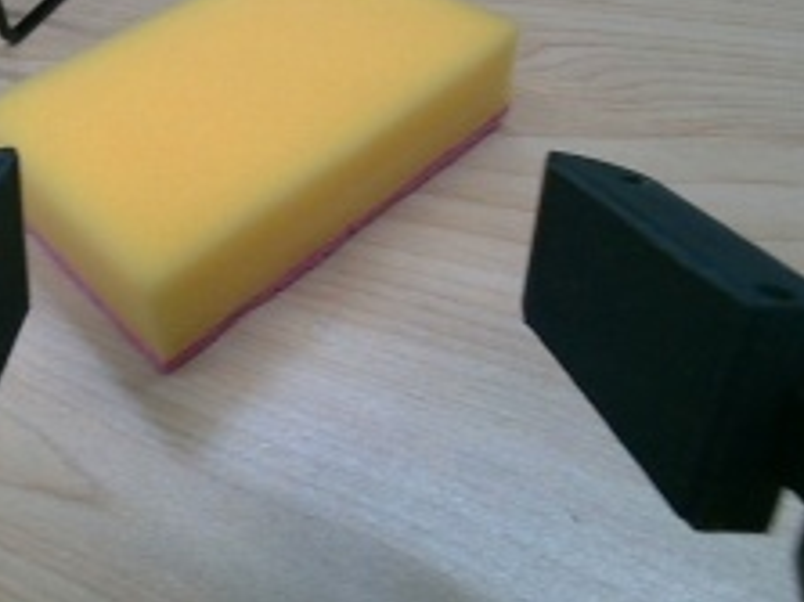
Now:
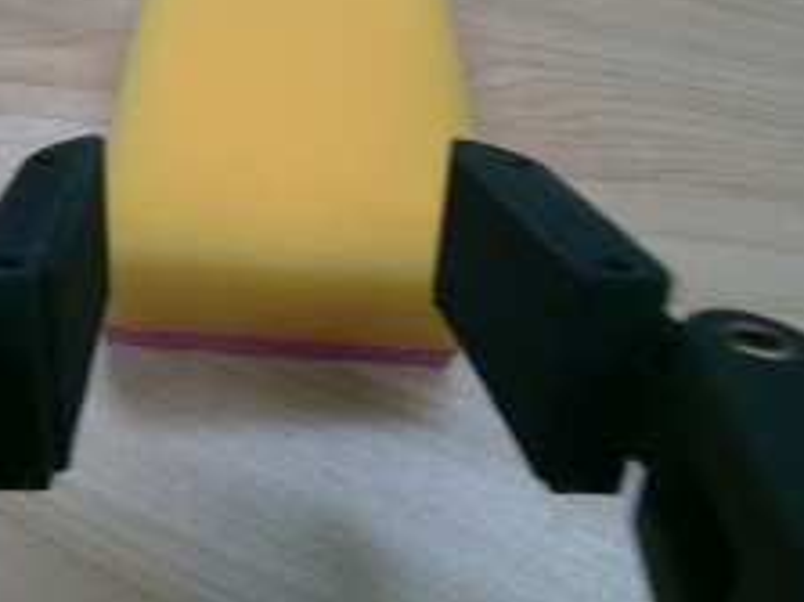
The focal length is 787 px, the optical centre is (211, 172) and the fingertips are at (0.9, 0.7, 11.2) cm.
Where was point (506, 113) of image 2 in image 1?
[559, 87]
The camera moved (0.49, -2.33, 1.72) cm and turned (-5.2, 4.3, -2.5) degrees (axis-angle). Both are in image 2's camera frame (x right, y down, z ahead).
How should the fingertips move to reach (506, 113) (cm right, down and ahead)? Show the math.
In image 1: (559, 87)
Lens distortion: small
Corrected for the turn = (559, 87) rotated by (5.2, -4.3, 2.5) degrees = (499, 31)
Disparity in y = 31 − 113 = -82 px
Pixels from centre = 31 − 172 = -141 px
Depth = (focal length × move down − pixels from centre × move ahead) ÷ disparity = (787 × (-2.33) − (-141) × 1.72) ÷ (-82) = (-1833.71 − (-242.52)) ÷ (-82) = -1591.19 ÷ (-82) = 19.4 cm
Right of the camera = (x − centre x) × depth ÷ focal length = (506 − 211) × 19.4 ÷ 787 = 7.3 cm
Down from the camera = (y − centre y) × depth ÷ focal length = (113 − 172) × 19.4 ÷ 787 = -1.5 cm
From the fingertips = (right, down, depth) − fingertips = (7.3, -1.5, 19.4) − (0.9, 0.7, 11.2) = (6.4, -2.2, 8.2) cm
Between the fingers? no
